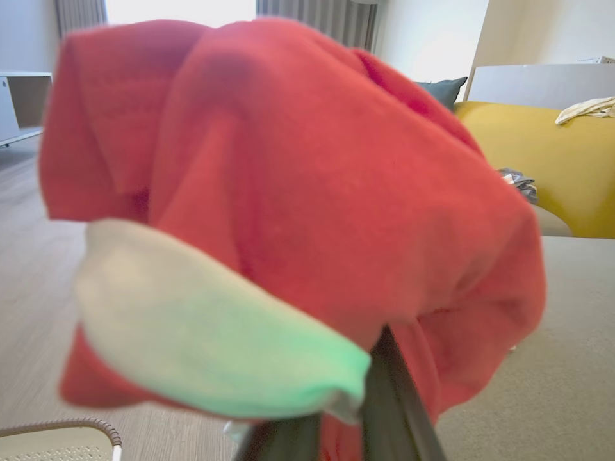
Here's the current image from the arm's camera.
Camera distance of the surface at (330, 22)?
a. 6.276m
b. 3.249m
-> b. 3.249m
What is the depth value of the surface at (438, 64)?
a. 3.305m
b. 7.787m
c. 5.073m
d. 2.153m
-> d. 2.153m
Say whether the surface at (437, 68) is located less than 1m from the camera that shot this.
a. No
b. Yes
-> a. No
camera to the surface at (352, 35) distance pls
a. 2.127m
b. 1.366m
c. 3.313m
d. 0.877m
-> c. 3.313m
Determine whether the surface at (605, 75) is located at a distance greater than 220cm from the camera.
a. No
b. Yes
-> a. No
